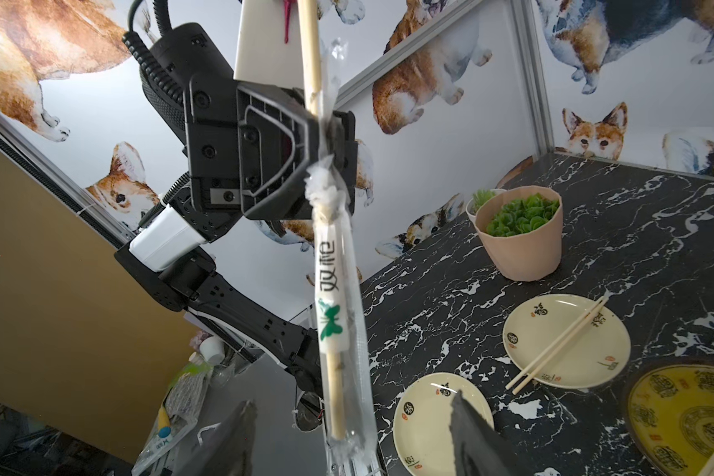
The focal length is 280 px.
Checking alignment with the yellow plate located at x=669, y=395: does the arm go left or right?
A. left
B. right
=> B
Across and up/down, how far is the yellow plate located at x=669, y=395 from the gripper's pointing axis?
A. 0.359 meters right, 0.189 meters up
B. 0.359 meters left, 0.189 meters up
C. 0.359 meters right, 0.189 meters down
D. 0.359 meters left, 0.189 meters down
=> C
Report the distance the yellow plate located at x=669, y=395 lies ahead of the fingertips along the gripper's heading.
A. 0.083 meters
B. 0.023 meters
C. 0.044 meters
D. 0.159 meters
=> D
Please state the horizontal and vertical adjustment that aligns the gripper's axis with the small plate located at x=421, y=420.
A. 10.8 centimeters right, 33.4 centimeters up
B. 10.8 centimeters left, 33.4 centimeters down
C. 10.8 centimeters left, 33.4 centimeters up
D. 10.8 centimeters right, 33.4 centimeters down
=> D
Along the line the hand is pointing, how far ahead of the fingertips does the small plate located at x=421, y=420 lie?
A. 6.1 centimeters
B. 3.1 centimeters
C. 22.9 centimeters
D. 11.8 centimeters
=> C
